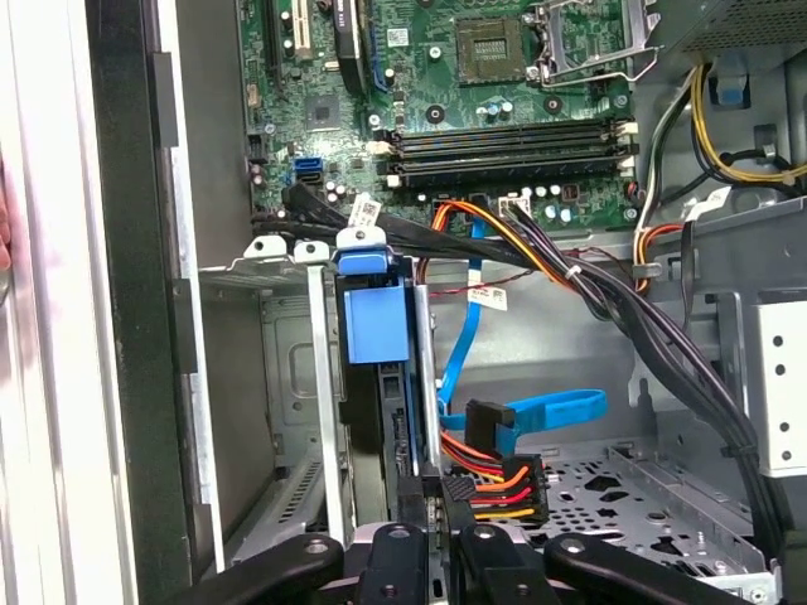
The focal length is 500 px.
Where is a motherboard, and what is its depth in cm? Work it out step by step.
Location: (412, 103)
Edge pixels: (246, 115), (629, 115)
Span in pixels = 629 - 246 = 383 px
True span ~ 24.3 cm
Distance = focal length * true span / span in pixels = 500 * 24.3 / 383 = 31.7 cm
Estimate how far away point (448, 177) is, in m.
0.30
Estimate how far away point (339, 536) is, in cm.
18.1
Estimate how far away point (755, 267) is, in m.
0.22
